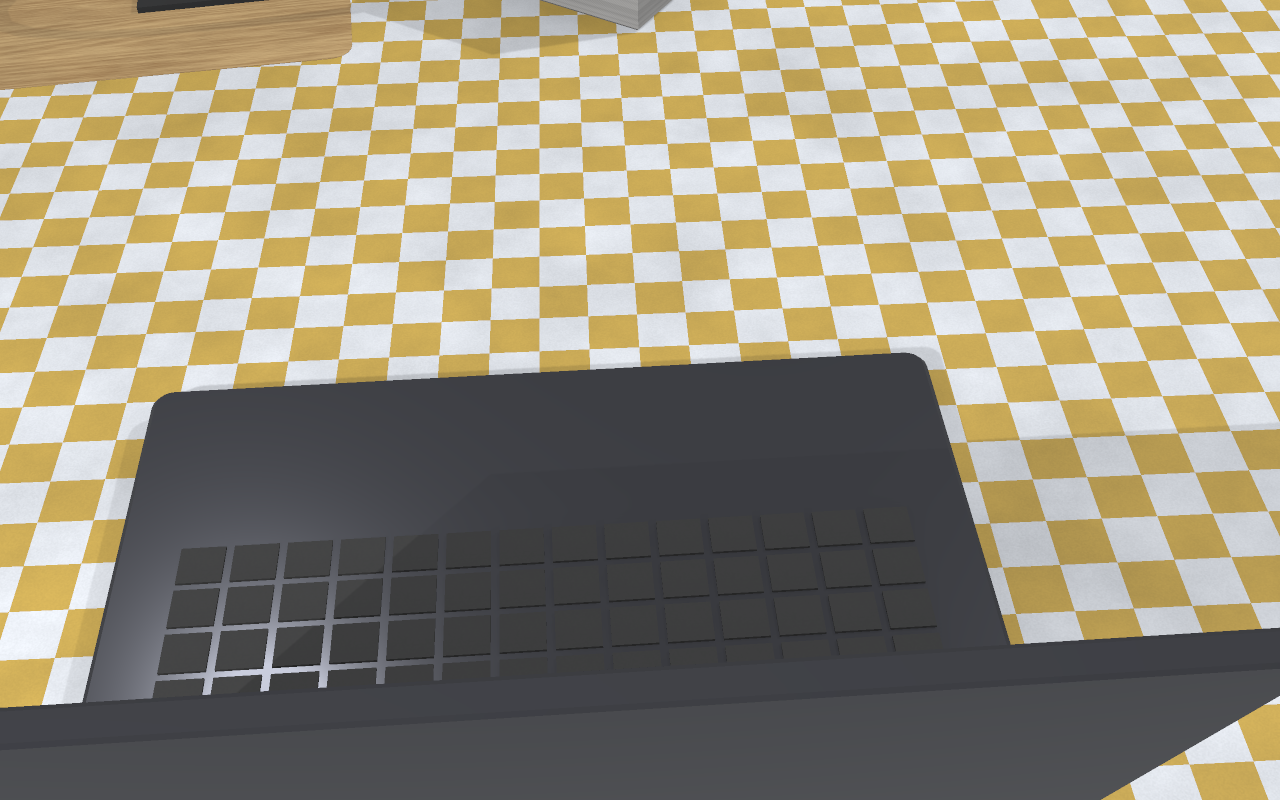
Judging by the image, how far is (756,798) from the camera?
380 mm

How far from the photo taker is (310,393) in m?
0.591

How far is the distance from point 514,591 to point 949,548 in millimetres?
156

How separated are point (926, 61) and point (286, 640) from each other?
0.468 m

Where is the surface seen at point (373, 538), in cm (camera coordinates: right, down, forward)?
(-9.6, 5.0, 53.6)

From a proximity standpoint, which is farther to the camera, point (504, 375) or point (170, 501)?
point (504, 375)

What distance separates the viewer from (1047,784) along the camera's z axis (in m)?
0.391

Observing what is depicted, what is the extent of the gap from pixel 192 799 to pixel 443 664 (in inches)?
6.67

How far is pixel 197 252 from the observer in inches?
26.57

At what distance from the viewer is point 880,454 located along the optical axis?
0.564 metres

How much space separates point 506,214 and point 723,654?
27.4 centimetres

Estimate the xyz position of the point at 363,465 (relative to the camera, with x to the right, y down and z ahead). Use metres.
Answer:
(-0.105, 0.025, 0.563)

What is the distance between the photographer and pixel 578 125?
744 millimetres

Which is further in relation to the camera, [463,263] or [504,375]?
[463,263]

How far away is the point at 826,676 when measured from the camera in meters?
0.282

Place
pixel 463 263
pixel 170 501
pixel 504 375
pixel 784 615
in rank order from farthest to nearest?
pixel 463 263 → pixel 504 375 → pixel 170 501 → pixel 784 615

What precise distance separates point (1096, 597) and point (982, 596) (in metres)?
0.046

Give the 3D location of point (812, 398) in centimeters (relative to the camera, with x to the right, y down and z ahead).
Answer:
(6.8, -0.1, 58.6)

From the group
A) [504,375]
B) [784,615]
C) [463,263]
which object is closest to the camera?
[784,615]

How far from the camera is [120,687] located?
0.492 metres

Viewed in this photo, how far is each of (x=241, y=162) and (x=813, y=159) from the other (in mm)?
279

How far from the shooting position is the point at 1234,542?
0.547 m
